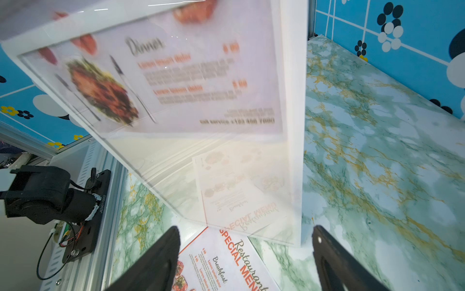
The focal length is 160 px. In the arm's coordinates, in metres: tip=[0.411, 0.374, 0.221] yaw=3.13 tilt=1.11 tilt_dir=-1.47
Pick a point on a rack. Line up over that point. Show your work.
Rack: pixel (155, 161)
Spot straight below the gripper: (270, 257)
Gap right in the picture ~ -0.109 m
Gap up in the picture ~ 0.076 m
Picture right, in the arm's axes = (cos(yaw), sin(yaw)) = (cos(3.13), sin(3.13)) = (-1.000, 0.012)
Picture up, in the arm's axes = (-sin(yaw), cos(yaw)) = (-0.012, -1.000)
Move = gap right * picture right + gap up * picture up = -0.109 * (-1.000, 0.012) + 0.076 * (-0.012, -1.000) = (0.108, -0.077) m
Target = tip + move = (0.411, 0.374) + (0.108, -0.077) = (0.519, 0.297) m
Distance to move = sqrt(0.108**2 + (-0.077)**2) = 0.133 m
Lined up before the move (within 0.02 m)? 0.133 >= 0.02, so no
